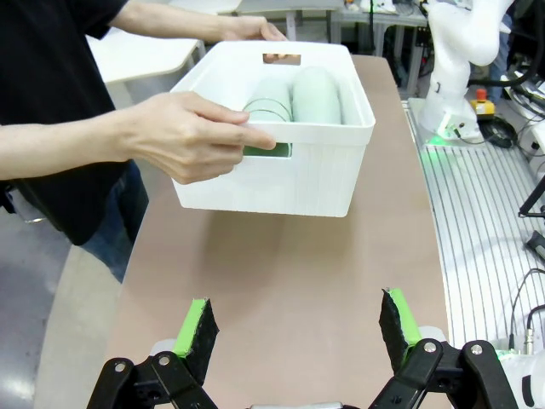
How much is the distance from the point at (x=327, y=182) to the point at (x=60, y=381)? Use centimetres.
175.7 centimetres
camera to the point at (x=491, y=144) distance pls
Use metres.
0.859 metres
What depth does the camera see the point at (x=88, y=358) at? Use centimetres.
128.3 centimetres
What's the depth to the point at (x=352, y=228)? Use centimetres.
57.2 centimetres
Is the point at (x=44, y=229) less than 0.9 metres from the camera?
no
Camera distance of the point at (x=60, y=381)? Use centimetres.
119.8 centimetres
